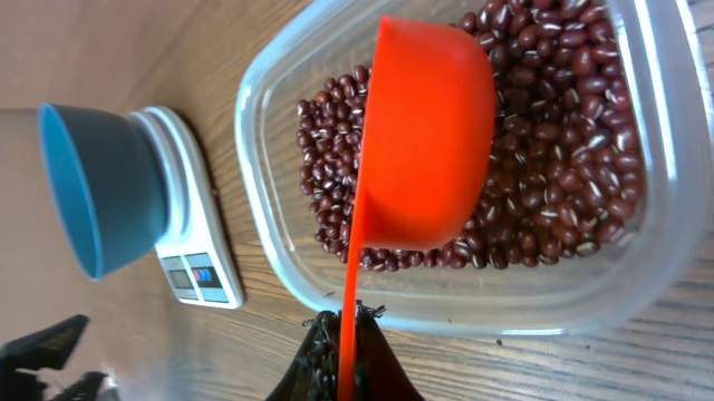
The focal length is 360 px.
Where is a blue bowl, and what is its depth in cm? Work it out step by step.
Position in the image: (97, 152)
Edge pixels: (84, 109), (130, 261)
Span in pixels = √((130 - 84)² + (261 - 109)²) = 159 px
Actual span ≈ 13.7 cm
Depth = focal length × actual span / span in pixels = 360 × 13.7 / 159 = 31.0 cm
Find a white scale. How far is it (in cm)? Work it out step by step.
Position in the image: (192, 248)
Edge pixels: (151, 107), (209, 305)
Span in pixels = √((209 - 151)² + (305 - 107)²) = 206 px
Actual span ≈ 21.2 cm
Depth = focal length × actual span / span in pixels = 360 × 21.2 / 206 = 37.0 cm
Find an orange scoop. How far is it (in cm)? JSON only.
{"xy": [430, 117], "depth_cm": 9.1}
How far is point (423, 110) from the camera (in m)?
0.091
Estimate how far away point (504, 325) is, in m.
0.174
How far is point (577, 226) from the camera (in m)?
0.110
